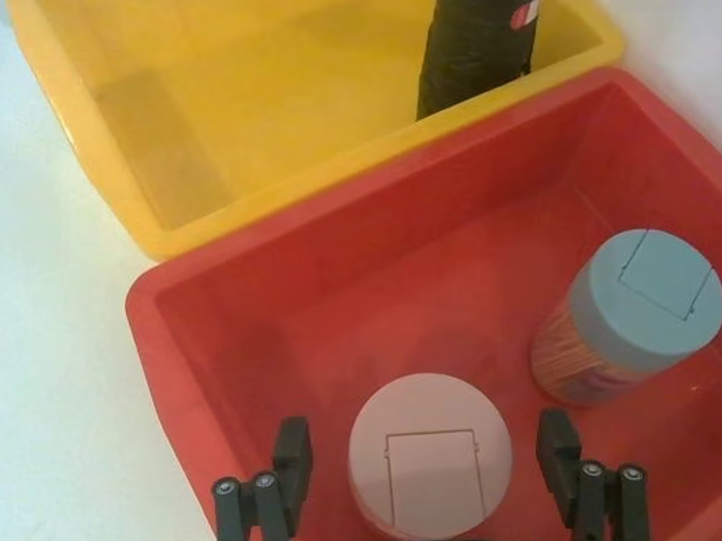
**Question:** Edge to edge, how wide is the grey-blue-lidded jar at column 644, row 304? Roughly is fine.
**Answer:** 0.05 metres

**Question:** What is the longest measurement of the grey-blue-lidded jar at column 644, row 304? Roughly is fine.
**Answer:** 0.09 metres

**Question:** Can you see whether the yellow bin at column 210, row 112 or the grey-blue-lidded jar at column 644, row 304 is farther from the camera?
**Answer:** the yellow bin

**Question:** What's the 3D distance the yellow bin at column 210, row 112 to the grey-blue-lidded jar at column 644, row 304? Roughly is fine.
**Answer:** 0.25 metres

